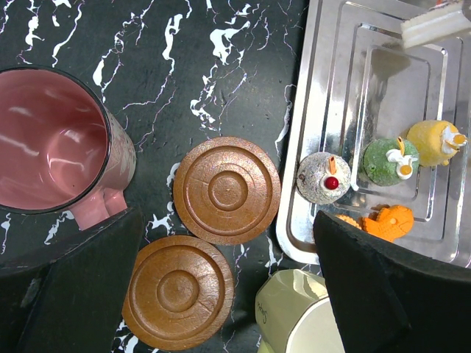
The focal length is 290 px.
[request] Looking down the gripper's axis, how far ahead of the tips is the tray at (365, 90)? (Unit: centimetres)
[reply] ~21.6 cm
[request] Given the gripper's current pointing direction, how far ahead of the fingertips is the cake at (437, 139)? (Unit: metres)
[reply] ~0.157 m
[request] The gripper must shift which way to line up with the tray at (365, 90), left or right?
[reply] Right
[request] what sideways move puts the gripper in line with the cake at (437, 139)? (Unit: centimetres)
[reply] Right by 23.0 cm
